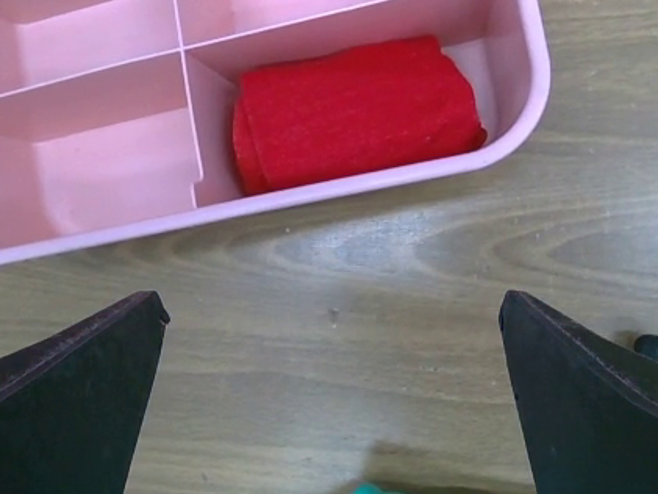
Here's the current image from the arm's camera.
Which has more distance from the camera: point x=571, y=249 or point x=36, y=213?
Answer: Point x=36, y=213.
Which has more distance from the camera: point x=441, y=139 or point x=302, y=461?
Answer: Point x=302, y=461.
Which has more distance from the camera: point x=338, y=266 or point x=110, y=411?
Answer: Point x=338, y=266.
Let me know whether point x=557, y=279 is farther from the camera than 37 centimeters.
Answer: No.
